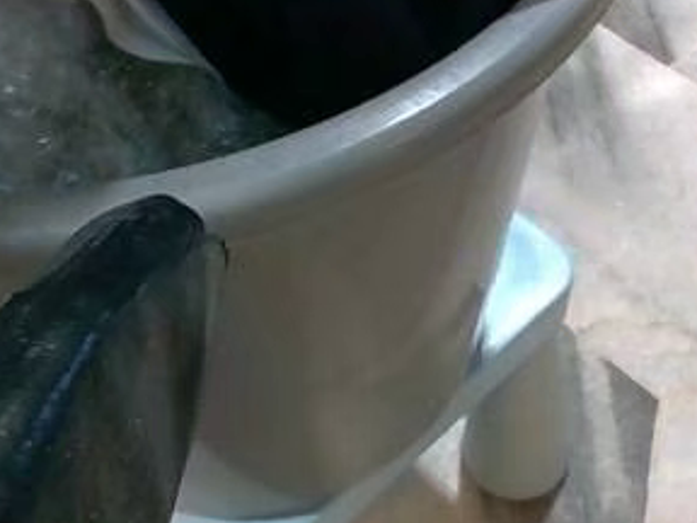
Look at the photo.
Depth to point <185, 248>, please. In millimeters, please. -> Depth: 93 mm.
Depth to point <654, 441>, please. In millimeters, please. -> Depth: 791 mm.
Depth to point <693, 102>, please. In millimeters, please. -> Depth: 976 mm.
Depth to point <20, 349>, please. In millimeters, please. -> Depth: 71 mm.
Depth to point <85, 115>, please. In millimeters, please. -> Depth: 256 mm.
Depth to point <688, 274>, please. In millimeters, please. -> Depth: 870 mm.
